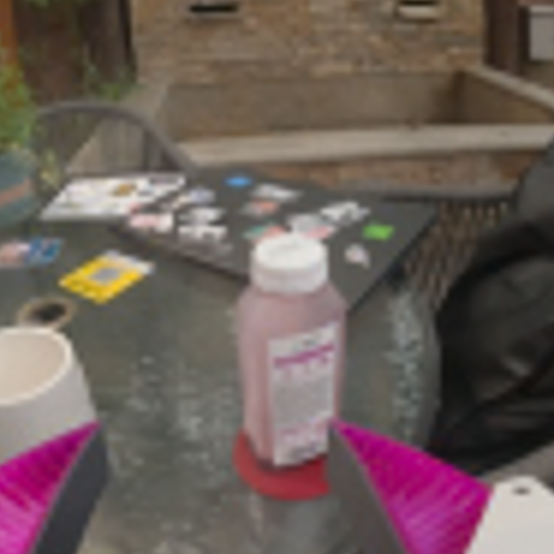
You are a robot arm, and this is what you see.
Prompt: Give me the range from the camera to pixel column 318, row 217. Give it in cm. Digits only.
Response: 59.7

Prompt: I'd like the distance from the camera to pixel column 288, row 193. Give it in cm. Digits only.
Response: 65.9

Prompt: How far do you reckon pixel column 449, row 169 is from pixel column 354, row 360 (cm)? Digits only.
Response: 162.9

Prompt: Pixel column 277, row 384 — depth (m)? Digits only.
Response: 0.282

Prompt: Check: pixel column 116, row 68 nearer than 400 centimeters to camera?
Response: Yes

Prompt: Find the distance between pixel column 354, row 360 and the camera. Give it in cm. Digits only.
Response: 41.4

